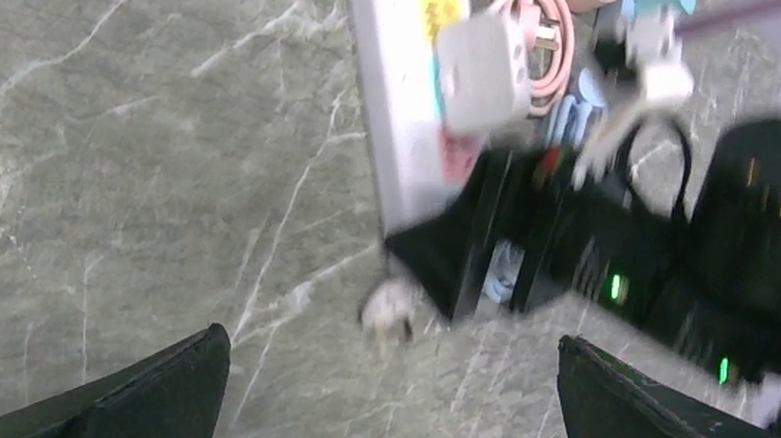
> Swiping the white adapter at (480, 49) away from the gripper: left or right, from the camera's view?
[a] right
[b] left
a
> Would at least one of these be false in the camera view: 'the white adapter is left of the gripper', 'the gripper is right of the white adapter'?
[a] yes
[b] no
a
